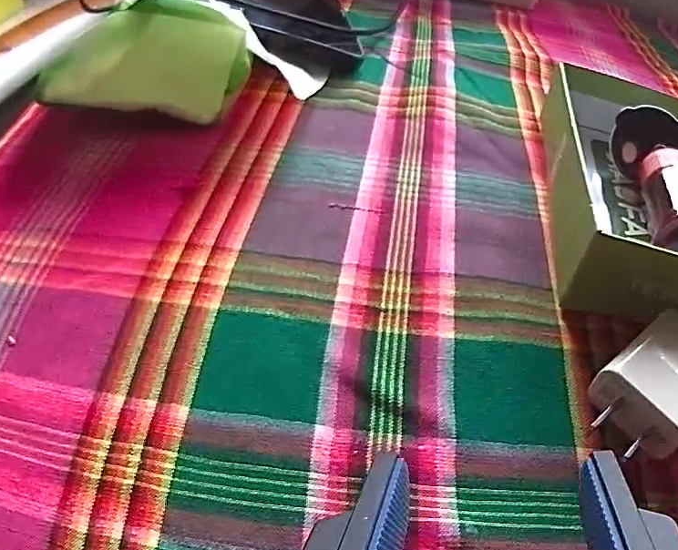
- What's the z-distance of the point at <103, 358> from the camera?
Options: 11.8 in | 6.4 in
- 6.4 in
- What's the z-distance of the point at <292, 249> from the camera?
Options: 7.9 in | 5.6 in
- 7.9 in
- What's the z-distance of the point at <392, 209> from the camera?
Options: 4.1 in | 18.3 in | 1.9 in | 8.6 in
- 8.6 in
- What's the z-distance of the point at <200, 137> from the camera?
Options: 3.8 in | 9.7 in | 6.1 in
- 9.7 in
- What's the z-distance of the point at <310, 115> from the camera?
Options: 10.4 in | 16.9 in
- 10.4 in
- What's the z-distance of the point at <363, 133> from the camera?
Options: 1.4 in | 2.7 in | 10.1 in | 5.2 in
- 10.1 in
